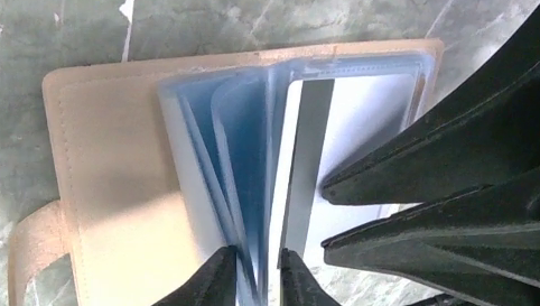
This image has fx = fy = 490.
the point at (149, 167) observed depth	164 millimeters
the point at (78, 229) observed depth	161 millimeters
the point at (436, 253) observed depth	158 millimeters
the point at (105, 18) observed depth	137 millimeters
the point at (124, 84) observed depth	143 millimeters
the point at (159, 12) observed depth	145 millimeters
